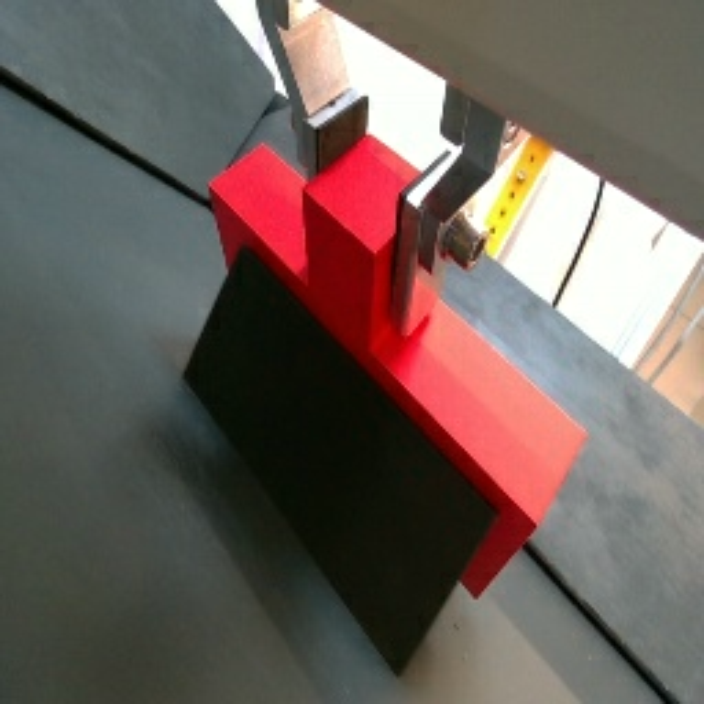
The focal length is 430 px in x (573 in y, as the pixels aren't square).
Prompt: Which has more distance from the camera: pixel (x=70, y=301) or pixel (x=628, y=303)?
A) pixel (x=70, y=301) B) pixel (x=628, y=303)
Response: B

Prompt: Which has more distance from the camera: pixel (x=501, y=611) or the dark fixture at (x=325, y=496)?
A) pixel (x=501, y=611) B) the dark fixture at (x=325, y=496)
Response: A

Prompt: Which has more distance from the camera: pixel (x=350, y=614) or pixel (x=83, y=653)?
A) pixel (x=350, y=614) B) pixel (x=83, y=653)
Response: A

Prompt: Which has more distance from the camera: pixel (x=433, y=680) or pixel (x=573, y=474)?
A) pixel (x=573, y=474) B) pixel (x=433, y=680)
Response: A

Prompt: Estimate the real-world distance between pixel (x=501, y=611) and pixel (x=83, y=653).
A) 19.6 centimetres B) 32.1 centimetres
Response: A

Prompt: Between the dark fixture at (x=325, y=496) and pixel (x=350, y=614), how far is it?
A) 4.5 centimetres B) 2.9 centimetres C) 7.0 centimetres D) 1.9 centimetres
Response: B

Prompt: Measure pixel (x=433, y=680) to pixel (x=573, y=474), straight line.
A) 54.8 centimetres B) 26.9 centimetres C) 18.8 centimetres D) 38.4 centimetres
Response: B

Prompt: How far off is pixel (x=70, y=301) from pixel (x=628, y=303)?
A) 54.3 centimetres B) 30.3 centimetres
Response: A

